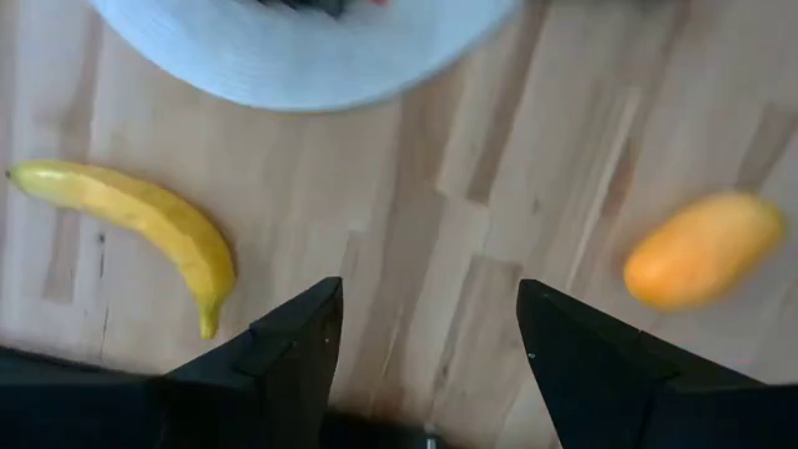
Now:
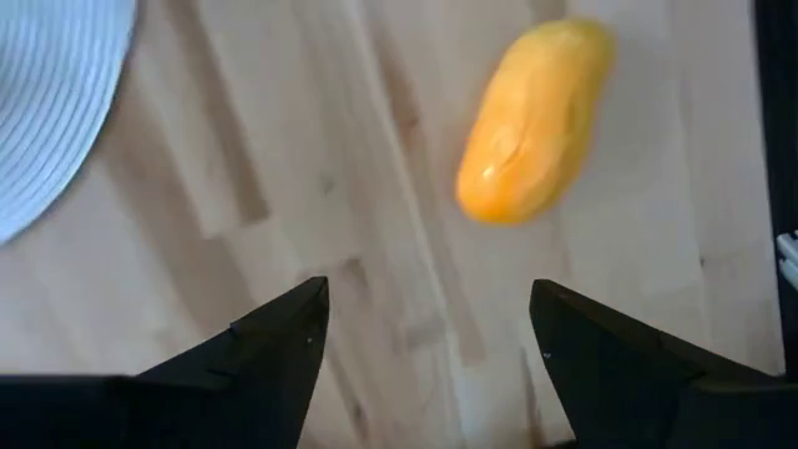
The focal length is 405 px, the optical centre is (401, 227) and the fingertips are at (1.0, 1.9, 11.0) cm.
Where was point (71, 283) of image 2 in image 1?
[321, 165]
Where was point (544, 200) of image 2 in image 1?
[685, 303]
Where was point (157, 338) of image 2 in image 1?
[349, 238]
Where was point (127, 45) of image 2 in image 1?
[477, 42]
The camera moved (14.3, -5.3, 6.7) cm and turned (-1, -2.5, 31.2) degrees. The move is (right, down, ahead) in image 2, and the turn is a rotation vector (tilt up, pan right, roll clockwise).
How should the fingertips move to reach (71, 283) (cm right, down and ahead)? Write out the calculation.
Same point in image 1: (321, 165)
Lens distortion: small
With the camera's turn undone = (321, 165) rotated by (1, 2.5, -31.2) degrees = (316, 204)
Parallax in x = 316 - 71 = 245 px
Pixels from centre = 316 - 401 = -85 px
Depth = (focal length * move right - pixels from centre * move ahead) / parallax = (405 * 14.3 - (-85) * 6.7) / 245 = (5791.5 - (-569.5)) / 245 = 6361 / 245 = 26.0 cm
Right of the camera: about -21.5 cm
Down from the camera: about 3.6 cm
From the fingertips = (right, down, depth) - fingertips = (-21.5, 3.6, 26.0) - (1.0, 1.9, 11.0) = (-22.5, 1.7, 15.0) cm
Would the fingertips close on that exact spot? no
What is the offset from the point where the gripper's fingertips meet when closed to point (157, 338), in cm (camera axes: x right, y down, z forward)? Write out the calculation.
Same point in image 1: (349, 238)
Lens distortion: small
With the camera's turn undone = (349, 238) rotated by (1, 2.5, -31.2) degrees = (377, 252)
Parallax in x = 377 - 157 = 220 px
Pixels from centre = 377 - 401 = -24 px
Depth = (focal length * move right - pixels from centre * move ahead) / parallax = (405 * 14.3 - (-24) * 6.7) / 220 = (5791.5 - (-160.8)) / 220 = 5952.3 / 220 = 27.1 cm
Right of the camera: about -16.5 cm
Down from the camera: about 7.5 cm
From the fingertips = (right, down, depth) - fingertips = (-16.5, 7.5, 27.1) - (1.0, 1.9, 11.0) = (-17.5, 5.6, 16.1) cm
Would the fingertips close on that exact spot? no
